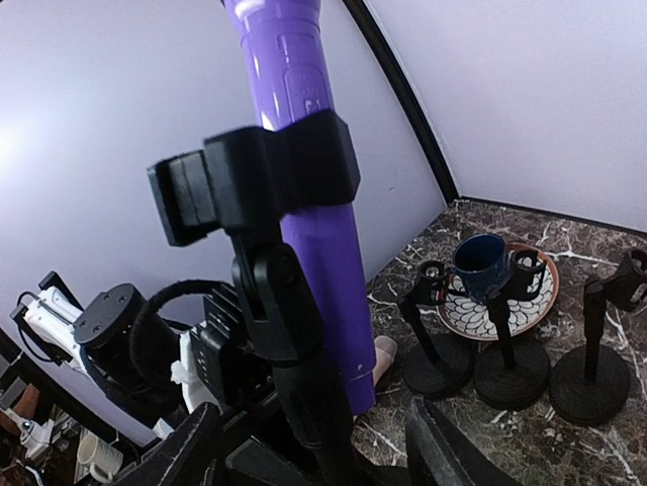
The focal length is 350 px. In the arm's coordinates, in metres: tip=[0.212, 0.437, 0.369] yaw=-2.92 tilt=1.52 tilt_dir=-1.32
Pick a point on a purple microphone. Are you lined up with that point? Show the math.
Purple microphone: pixel (277, 29)
Spot straight below the gripper: below the image
Offset right in the image ≈ 0.040 m
Offset up in the image ≈ 0.069 m
Image right, in the arm's axes = (cos(yaw), sin(yaw)) = (cos(-2.92), sin(-2.92)) = (-0.976, -0.220)
Image up, in the arm's axes = (-sin(yaw), cos(yaw)) = (0.220, -0.976)
Move = offset right * image right + offset up * image up = 0.040 * (-0.976, -0.220) + 0.069 * (0.220, -0.976) = (-0.024, -0.076) m
New position = tip + move = (0.212, 0.437) + (-0.024, -0.076) = (0.188, 0.361) m
Length of the move = sqrt((-0.024)^2 + (-0.076)^2) = 0.080 m
Lined up (within 0.02 m)? 0.080 >= 0.02, so no
